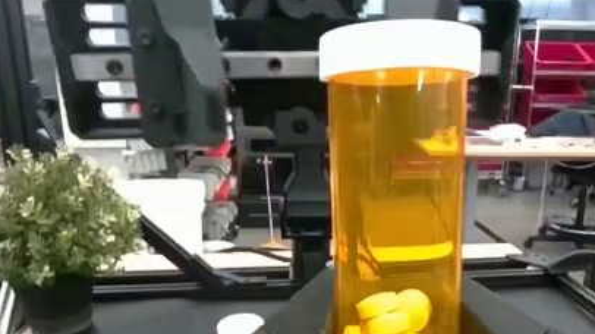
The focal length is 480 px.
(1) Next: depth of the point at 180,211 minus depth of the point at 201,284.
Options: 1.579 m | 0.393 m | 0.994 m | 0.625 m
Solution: 1.579 m
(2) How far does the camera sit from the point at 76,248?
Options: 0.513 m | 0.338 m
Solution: 0.513 m
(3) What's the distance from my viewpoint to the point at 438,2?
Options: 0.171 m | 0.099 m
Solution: 0.171 m
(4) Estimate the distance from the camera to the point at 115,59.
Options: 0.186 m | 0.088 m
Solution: 0.186 m
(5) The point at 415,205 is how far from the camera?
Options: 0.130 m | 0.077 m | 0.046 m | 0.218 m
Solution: 0.077 m
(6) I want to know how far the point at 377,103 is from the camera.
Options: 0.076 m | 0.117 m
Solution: 0.076 m
